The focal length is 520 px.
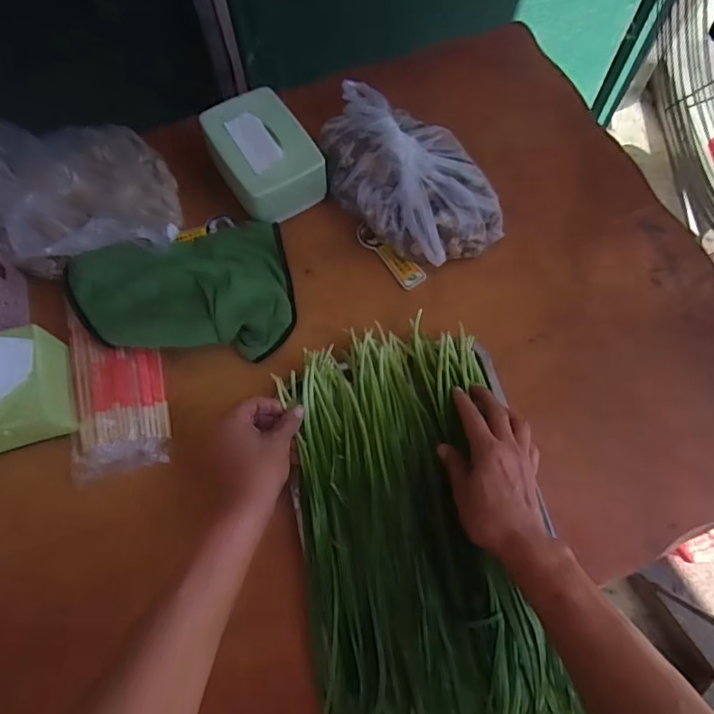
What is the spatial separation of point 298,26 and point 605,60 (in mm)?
867

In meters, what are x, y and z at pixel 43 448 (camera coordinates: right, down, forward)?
(-0.345, 0.100, 0.569)

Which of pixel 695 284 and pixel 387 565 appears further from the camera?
pixel 695 284

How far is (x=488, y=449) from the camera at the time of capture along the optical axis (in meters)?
0.481

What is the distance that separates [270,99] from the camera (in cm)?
68.5

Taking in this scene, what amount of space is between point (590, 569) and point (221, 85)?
1.050 m

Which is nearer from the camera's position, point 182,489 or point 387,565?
point 387,565

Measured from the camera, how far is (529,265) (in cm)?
66.6

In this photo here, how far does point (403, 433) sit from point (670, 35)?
5.309 feet

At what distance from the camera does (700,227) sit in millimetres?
1562

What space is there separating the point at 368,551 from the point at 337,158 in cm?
48.4

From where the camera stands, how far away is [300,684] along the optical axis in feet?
1.693

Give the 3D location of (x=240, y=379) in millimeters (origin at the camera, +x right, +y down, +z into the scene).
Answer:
(-137, 26, 606)

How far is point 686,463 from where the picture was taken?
22.22 inches

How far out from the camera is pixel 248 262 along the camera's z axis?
64.7 centimetres

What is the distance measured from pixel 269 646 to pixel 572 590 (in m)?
0.309

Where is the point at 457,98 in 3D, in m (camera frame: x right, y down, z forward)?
(0.160, -0.409, 0.820)

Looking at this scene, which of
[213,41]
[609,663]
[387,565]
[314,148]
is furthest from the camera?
[213,41]

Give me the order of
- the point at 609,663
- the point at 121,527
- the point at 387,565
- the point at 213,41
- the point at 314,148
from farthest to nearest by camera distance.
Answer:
the point at 213,41 → the point at 314,148 → the point at 121,527 → the point at 387,565 → the point at 609,663

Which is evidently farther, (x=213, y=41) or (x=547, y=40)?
(x=547, y=40)

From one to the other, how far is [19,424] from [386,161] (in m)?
0.501

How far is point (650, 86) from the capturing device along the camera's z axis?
5.244 feet

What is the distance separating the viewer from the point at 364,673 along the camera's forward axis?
18.58 inches
